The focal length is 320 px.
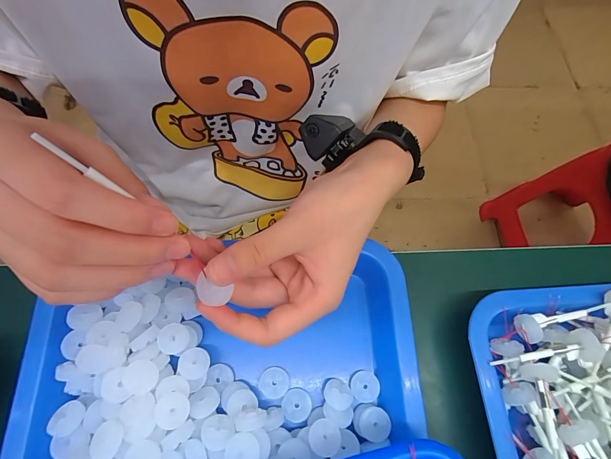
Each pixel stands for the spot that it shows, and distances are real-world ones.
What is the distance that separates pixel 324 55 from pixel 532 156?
1260 mm

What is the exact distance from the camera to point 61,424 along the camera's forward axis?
20.7cm

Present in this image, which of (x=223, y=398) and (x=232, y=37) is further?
(x=232, y=37)

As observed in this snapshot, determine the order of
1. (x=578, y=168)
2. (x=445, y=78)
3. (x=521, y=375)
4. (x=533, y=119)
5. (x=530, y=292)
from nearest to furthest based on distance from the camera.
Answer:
(x=521, y=375) < (x=530, y=292) < (x=445, y=78) < (x=578, y=168) < (x=533, y=119)

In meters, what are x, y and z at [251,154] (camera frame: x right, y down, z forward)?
(-0.066, -0.092, 0.399)

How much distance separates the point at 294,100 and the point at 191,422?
10.89 inches

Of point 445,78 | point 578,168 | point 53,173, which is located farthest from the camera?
point 578,168

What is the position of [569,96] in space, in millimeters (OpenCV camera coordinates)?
(1100, -553, 1351)

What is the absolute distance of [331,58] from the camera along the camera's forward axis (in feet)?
0.897

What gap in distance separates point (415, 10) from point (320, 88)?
99 mm

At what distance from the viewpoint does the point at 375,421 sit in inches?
8.82

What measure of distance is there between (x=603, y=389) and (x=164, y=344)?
29.3 cm

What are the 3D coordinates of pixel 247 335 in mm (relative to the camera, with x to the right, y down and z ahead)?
(-31, 57, 175)

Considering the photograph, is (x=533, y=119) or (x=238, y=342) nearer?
(x=238, y=342)

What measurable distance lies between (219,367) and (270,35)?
0.253 m

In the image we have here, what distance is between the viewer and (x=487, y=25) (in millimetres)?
289

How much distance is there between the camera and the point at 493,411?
0.713 ft

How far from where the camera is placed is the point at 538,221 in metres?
1.148

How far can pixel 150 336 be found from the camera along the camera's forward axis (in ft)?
0.742

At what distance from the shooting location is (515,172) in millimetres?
1188

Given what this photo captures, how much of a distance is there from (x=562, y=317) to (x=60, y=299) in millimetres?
321

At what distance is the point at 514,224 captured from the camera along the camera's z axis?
0.984 m

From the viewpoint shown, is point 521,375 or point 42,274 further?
point 521,375
